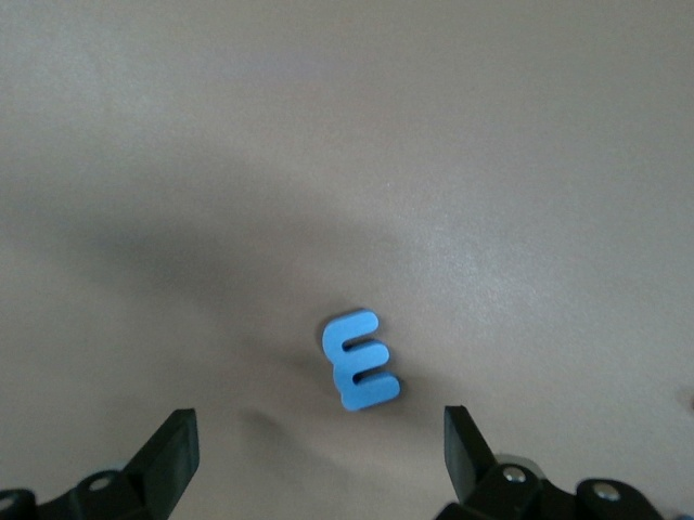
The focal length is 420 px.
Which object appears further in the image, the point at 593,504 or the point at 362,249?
the point at 362,249

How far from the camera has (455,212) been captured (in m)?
0.173

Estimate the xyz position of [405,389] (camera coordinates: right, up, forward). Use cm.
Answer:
(2.3, -5.4, 17.6)

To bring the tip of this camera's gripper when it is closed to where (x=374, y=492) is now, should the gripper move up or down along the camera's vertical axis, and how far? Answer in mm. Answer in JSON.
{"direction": "down", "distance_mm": 39}

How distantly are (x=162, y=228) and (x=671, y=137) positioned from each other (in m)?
0.214

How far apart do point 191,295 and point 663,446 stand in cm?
21.1

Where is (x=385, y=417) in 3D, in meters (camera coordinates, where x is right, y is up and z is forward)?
(0.015, -0.066, 0.176)

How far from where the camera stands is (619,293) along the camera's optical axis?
0.176 m

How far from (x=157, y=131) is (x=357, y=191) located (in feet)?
0.277

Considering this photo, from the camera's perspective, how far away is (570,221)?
17.4 centimetres

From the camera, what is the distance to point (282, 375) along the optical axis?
0.175 m

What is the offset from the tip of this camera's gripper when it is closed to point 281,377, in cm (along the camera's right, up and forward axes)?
(-1.7, 1.1, 1.1)

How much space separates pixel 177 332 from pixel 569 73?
0.636 feet

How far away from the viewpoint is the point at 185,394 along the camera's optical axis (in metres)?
0.174

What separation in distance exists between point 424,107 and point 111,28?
130 millimetres

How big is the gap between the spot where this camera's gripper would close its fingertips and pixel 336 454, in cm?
2.6

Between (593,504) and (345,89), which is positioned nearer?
(593,504)

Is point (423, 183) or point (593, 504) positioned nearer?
point (593, 504)

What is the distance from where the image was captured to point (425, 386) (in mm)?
176

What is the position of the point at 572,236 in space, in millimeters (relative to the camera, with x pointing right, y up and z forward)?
(93, 10, 174)

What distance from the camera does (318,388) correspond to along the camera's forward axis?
17.5 cm

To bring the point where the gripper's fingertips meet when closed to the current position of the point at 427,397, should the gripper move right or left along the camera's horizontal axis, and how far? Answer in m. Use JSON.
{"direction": "right", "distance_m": 0.044}

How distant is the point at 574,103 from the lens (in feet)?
0.563

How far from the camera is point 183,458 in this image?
5.38 inches

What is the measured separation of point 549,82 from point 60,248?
21.2 centimetres
